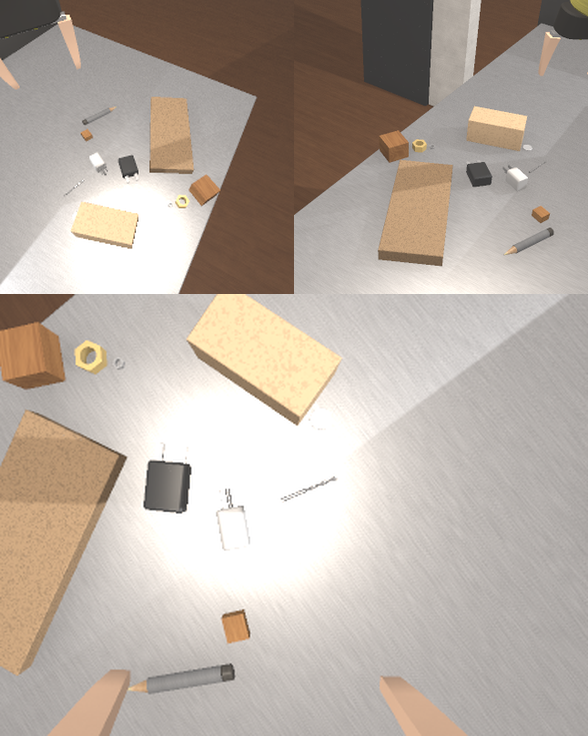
[request] I'd like the distance from the camera to the marker at (185, 679). No need to be exact.
[reply] 39 centimetres.
[request] In this picture, how far from the camera is the box at (263, 353)? No need to be exact.
[reply] 33 centimetres.
[request] I'd like the distance from the camera to the charger at (167, 482). No need to be exact.
[reply] 37 centimetres.
[request] I need to know if the nut at (85, 352) is closer than 20 centimetres to the camera.
[reply] No.
